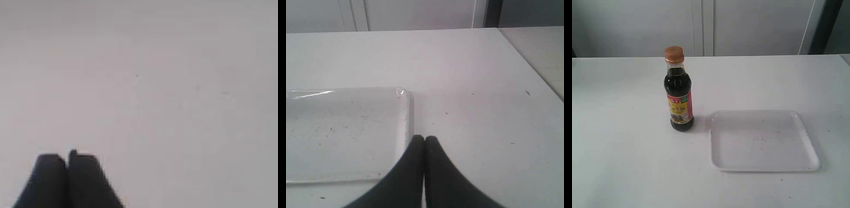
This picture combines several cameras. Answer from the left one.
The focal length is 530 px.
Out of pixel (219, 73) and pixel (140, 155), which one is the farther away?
Pixel (219, 73)

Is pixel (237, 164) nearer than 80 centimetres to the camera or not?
Yes

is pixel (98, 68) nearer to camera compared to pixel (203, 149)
No

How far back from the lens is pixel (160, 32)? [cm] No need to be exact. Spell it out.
Fifty-two centimetres

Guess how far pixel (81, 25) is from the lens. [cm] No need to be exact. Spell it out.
Fifty-three centimetres

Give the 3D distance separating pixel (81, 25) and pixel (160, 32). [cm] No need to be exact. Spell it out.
Eight centimetres

